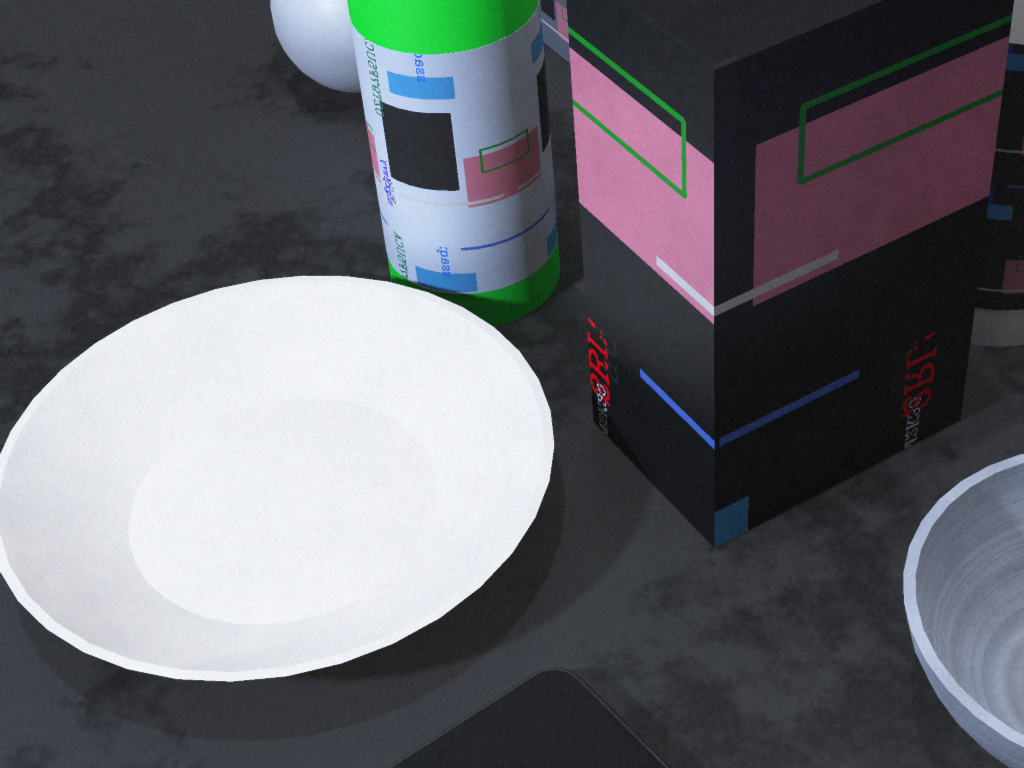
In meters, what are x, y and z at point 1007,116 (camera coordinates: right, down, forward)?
(0.140, -0.076, 0.507)

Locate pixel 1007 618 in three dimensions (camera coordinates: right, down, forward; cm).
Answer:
(13.2, 6.2, 47.6)

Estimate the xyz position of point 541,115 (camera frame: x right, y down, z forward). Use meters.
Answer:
(0.009, -0.083, 0.555)

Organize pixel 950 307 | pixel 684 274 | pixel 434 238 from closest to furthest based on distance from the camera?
pixel 684 274, pixel 950 307, pixel 434 238

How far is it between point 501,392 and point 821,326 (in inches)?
4.18

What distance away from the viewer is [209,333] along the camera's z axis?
1.873ft

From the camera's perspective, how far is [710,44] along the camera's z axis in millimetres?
409

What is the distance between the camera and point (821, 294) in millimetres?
470

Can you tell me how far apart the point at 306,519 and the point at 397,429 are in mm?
44

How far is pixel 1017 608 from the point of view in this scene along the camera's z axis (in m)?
0.48

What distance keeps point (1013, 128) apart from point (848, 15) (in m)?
0.12

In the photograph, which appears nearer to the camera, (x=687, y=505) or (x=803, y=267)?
(x=803, y=267)

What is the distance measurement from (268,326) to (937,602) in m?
0.23

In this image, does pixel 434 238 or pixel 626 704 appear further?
pixel 434 238

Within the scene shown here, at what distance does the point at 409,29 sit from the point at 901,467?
0.632 feet

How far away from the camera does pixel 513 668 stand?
0.48 meters

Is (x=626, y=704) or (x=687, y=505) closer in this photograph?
(x=626, y=704)

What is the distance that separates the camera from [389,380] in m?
0.56

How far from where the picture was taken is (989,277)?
0.55 meters

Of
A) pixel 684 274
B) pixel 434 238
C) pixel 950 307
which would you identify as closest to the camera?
pixel 684 274

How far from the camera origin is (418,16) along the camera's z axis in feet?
1.68

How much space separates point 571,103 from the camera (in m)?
0.68

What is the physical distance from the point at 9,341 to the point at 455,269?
0.511 feet
